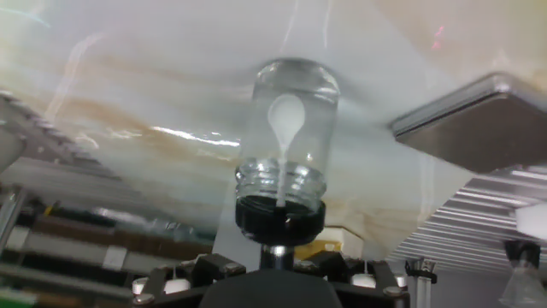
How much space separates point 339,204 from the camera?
58.5 cm

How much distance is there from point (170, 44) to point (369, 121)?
0.176 m

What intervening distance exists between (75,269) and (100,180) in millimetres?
1316

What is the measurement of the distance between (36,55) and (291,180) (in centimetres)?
25.8

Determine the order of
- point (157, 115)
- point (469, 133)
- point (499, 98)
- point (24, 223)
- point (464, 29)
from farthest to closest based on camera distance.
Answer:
point (24, 223) > point (157, 115) > point (469, 133) > point (499, 98) > point (464, 29)

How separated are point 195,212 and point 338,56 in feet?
2.093

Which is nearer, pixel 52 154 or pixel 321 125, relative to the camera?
pixel 321 125

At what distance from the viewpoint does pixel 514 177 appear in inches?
15.41

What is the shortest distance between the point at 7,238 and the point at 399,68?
3.424ft

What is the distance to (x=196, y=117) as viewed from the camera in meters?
0.394

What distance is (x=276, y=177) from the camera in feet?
0.806

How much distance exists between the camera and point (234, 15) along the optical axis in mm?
245

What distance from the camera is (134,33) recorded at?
28.2 centimetres

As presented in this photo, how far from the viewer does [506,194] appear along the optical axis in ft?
1.428

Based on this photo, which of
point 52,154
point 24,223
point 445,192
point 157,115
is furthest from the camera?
point 24,223

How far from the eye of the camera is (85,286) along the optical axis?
5.790 ft

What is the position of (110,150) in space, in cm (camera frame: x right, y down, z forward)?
(-23.2, -0.1, 54.2)

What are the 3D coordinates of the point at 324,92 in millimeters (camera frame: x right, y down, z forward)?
(34, -41, 275)

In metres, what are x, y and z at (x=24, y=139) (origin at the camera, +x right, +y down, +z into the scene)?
(-0.344, -0.016, 0.530)

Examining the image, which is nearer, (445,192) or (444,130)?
(444,130)

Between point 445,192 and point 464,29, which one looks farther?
point 445,192

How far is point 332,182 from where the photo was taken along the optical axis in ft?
1.637

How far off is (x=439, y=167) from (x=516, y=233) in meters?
0.261
